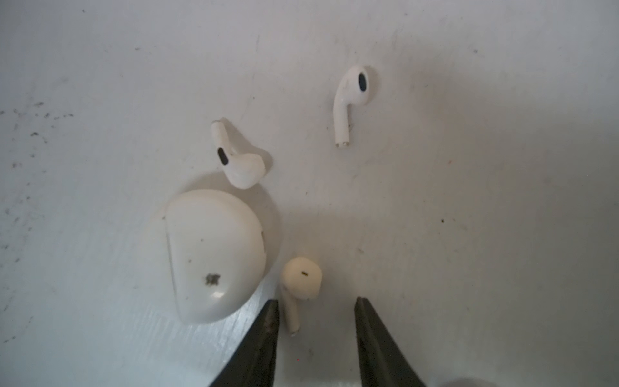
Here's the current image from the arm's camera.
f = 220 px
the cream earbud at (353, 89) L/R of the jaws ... Right.
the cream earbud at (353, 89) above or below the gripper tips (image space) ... Above.
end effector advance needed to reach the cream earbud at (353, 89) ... 4 centimetres.
